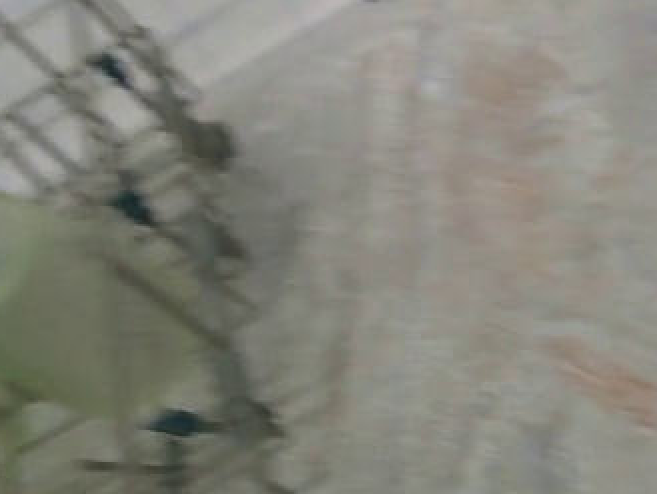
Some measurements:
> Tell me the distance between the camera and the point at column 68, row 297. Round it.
Roughly 32 centimetres.
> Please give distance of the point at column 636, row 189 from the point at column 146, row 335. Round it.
Roughly 24 centimetres.
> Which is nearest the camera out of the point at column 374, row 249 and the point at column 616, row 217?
The point at column 616, row 217.
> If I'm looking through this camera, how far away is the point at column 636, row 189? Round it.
Roughly 36 centimetres.
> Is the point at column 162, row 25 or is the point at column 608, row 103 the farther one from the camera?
The point at column 162, row 25.
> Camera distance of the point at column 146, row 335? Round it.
Roughly 37 centimetres.
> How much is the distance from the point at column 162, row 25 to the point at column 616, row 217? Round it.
Roughly 34 centimetres.
